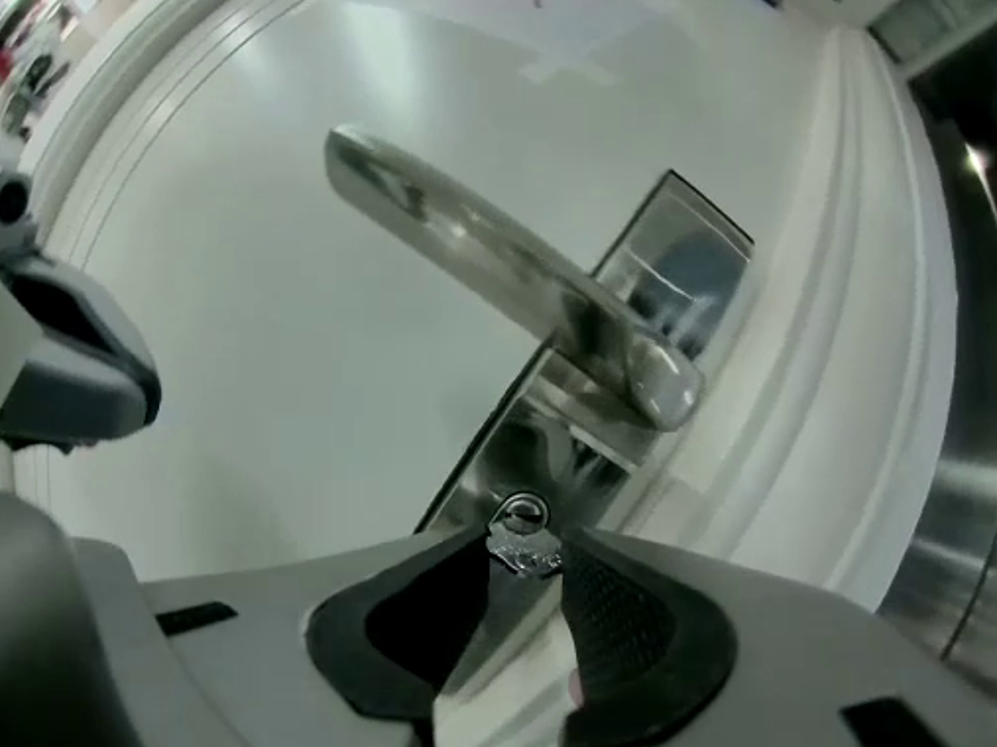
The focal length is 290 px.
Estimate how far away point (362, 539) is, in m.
0.130
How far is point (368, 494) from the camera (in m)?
0.131
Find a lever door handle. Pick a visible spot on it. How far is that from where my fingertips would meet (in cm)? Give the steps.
Where the fingertips would meet: pixel (508, 522), depth ≈ 10.7 cm
Lever door handle: pixel (457, 229), depth ≈ 6.7 cm
Forward = object depth − fingertip depth = 6.7 − 10.7 = -4.0 cm
Right of the fingertips ≈ -1.0 cm
Down from the fingertips ≈ -9.1 cm
Distance = √(forward² + right² + down²) = √((-4.0)² + (-1.0)² + (-9.1)²) = 10.0 cm
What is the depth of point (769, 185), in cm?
14.9
